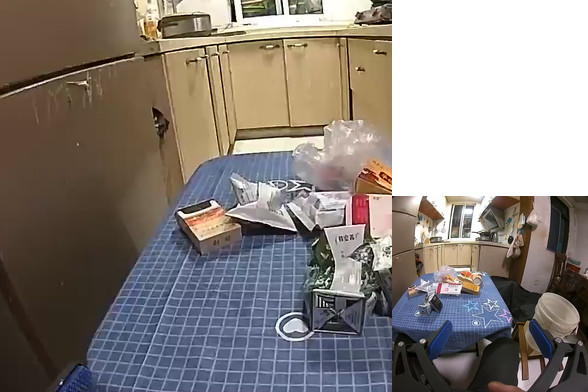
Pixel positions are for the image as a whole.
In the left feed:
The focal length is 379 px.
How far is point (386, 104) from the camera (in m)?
1.320
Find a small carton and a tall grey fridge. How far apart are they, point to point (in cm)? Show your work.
Small carton: pixel (207, 228), depth ≈ 45.7 cm
Tall grey fridge: pixel (15, 36), depth ≈ 37.2 cm
Offset across the image ≈ 36.3 cm
Depth offset = 45.7 - 37.2 = 8.5 cm
Total distance = √(offset across the image² + depth offset²) = √(36.3² + 8.5²) = 37.3 cm
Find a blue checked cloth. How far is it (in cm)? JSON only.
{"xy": [232, 363], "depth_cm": 30.5}
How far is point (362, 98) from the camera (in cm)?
178.2
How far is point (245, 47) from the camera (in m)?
2.377
